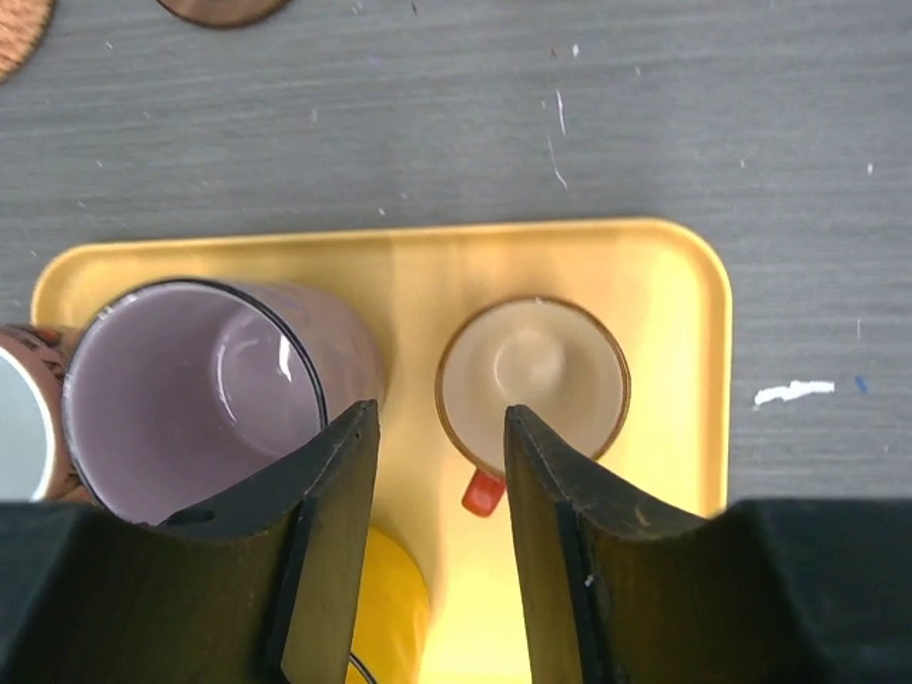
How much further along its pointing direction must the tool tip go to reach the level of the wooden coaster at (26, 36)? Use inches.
7.3 inches
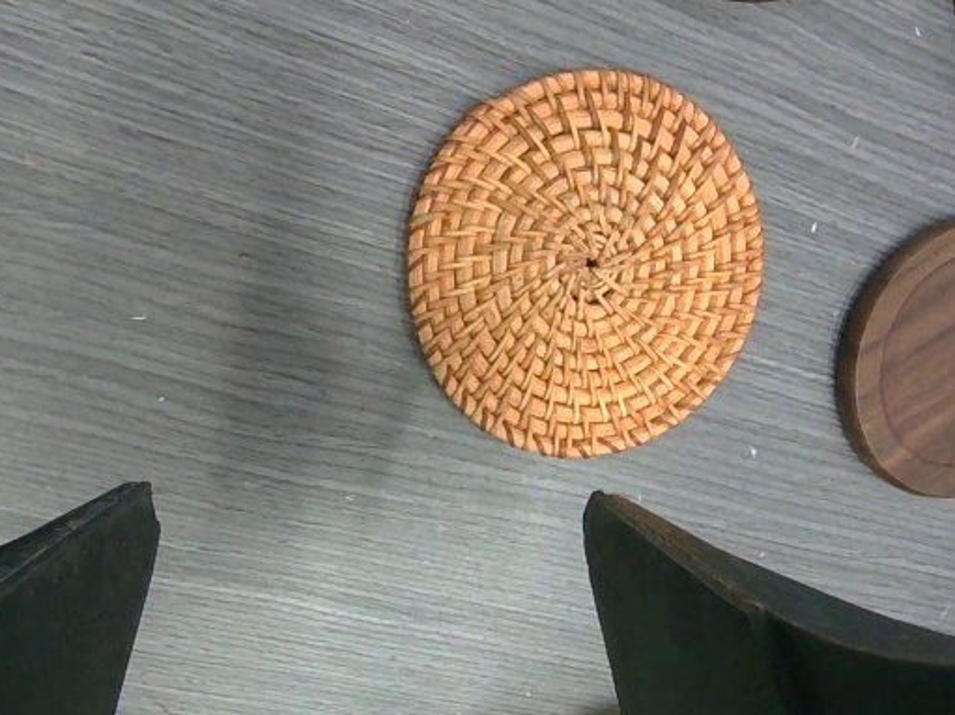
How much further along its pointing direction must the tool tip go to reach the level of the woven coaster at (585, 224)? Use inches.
3.4 inches
